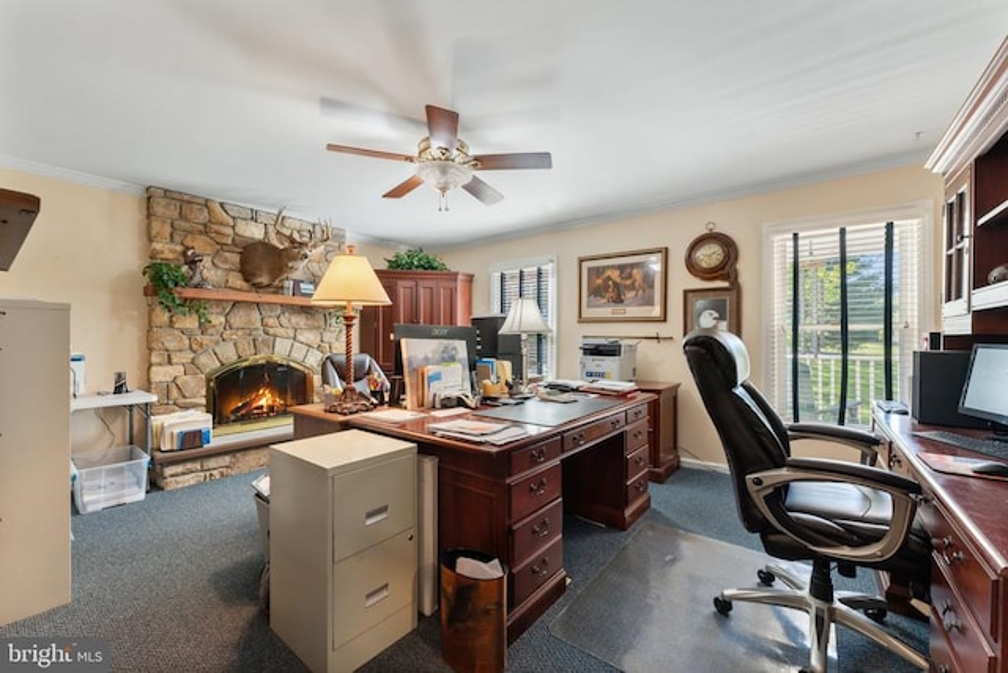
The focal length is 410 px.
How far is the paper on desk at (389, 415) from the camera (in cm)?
204.1
